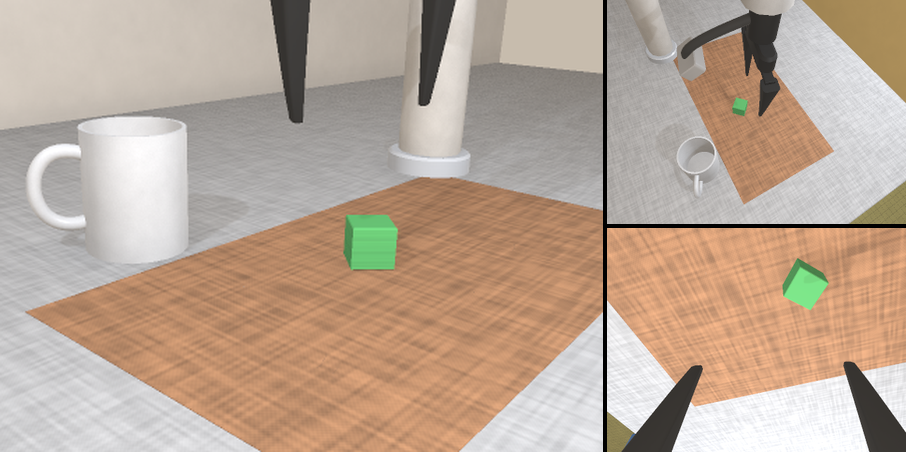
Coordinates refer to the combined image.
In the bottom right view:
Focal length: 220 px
Is the block left or right of the robot hand?
right
How much does the wrist need to advance for the fingertips to be even with the block (cm)? A rough figure will do.
8
